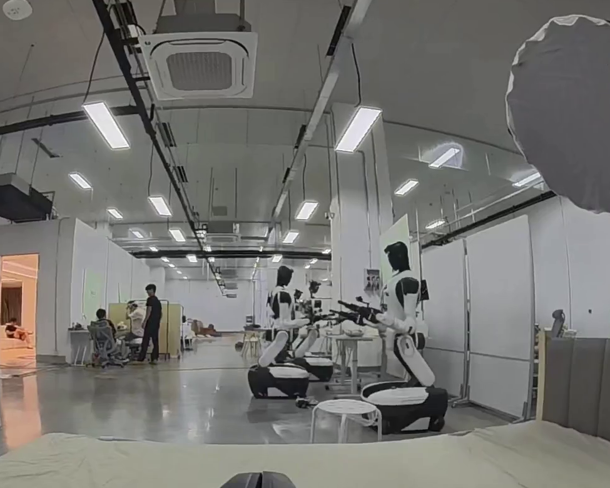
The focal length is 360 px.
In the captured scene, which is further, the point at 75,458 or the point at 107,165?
the point at 107,165

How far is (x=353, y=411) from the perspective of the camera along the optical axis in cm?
158.1

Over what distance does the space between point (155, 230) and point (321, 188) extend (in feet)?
13.720

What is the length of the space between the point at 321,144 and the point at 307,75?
73.42 inches

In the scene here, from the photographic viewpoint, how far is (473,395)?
10.678ft

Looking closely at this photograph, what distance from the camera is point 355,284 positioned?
21.405 ft

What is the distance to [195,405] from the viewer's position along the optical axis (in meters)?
3.428

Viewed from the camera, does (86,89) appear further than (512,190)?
No

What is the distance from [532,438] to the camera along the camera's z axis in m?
0.979

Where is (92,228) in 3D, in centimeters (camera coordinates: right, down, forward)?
(-476.5, -54.7, 718.0)

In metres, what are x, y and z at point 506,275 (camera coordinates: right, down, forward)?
(1.880, 0.204, 3.009)

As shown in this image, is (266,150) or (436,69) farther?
(266,150)

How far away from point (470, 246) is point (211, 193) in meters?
7.029

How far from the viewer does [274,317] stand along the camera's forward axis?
13.635ft

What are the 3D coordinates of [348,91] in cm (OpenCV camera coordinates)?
(89.5, -300.6, 664.2)

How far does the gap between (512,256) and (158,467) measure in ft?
10.514

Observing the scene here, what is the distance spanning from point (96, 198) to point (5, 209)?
2.707m

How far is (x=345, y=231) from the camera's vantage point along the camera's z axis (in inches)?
267.32

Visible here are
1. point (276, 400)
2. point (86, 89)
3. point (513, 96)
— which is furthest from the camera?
point (86, 89)

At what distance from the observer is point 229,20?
288.6 cm

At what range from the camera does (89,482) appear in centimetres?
60.5

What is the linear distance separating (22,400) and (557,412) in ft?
15.909

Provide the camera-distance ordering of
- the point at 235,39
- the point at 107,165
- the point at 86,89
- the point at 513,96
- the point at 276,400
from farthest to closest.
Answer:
the point at 107,165
the point at 86,89
the point at 276,400
the point at 235,39
the point at 513,96
